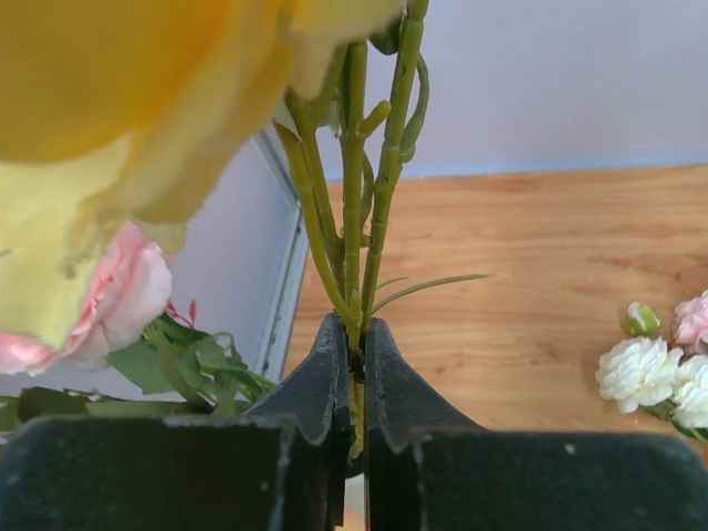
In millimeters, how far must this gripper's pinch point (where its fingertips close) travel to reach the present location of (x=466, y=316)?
402

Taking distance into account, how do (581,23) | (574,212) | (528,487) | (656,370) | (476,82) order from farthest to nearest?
1. (574,212)
2. (476,82)
3. (581,23)
4. (656,370)
5. (528,487)

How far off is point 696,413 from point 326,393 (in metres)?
0.425

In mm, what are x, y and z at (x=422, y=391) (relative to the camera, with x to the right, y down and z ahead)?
(13, 23, 89)

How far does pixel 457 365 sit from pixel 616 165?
0.324m

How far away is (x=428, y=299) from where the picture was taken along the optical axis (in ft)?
1.815

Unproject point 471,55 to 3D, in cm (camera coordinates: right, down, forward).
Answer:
(12.4, -22.0, 49.9)

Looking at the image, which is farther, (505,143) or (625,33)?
(505,143)

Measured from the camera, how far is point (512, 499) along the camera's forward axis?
1.20 inches

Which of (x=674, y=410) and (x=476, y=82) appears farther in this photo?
(x=476, y=82)

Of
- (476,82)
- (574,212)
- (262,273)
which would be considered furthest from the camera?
(262,273)

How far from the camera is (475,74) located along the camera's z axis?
517 millimetres

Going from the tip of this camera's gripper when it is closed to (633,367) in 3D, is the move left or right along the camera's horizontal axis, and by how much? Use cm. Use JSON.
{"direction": "right", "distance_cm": 24.1}

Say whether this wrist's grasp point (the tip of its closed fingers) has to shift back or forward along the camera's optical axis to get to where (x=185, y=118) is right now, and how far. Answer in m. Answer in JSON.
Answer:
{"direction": "back", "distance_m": 0.070}

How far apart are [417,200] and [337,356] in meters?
0.542

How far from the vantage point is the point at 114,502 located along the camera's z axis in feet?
0.100

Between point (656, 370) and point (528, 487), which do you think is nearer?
point (528, 487)

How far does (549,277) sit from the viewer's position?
530mm

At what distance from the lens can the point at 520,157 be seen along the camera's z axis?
23.77 inches

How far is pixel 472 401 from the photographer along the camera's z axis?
1.578 ft

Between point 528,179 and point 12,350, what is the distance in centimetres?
57.6

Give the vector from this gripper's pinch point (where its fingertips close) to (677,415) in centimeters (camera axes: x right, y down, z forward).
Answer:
(27.9, 11.1, 25.4)

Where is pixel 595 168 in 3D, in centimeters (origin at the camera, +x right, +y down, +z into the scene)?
(30.2, -12.1, 59.0)

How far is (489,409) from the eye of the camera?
47.2cm

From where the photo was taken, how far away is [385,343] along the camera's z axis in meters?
0.118

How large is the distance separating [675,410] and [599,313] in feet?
0.394

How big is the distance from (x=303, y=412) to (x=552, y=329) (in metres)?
0.476
